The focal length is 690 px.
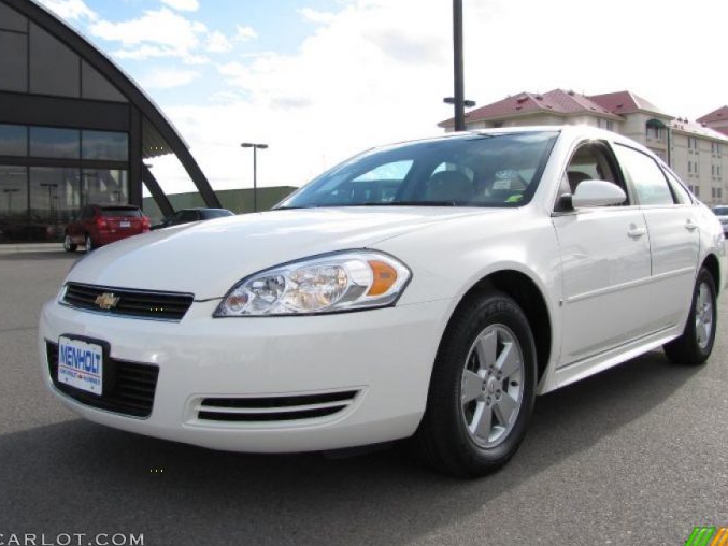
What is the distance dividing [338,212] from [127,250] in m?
0.99

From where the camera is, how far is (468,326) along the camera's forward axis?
2.68 metres

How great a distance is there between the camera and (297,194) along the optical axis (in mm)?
4251

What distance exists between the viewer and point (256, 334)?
7.66 ft

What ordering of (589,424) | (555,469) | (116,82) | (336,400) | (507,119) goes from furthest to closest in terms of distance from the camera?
(507,119) > (116,82) > (589,424) > (555,469) > (336,400)

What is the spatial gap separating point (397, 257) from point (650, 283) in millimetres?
2070

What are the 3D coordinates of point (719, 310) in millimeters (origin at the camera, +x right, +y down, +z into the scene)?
(3986, 414, 7770)

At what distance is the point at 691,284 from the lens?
180 inches

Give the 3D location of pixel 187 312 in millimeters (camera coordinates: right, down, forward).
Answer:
(-622, 138, 2451)

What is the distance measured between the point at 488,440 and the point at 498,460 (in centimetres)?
9

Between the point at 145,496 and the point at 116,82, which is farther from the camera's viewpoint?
the point at 116,82

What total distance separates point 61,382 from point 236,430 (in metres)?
0.93

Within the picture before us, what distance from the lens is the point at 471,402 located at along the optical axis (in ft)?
9.32

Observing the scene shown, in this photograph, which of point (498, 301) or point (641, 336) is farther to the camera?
point (641, 336)

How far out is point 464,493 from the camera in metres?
2.67

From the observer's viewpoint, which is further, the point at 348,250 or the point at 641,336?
the point at 641,336

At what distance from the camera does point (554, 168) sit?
3.51m

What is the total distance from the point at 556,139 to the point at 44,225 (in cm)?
2657

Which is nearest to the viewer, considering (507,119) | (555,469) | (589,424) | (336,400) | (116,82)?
(336,400)

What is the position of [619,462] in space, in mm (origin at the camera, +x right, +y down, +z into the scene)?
(1099, 814, 2999)

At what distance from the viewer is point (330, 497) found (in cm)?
265

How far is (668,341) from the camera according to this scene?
4.39 m

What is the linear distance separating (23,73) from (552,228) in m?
27.6
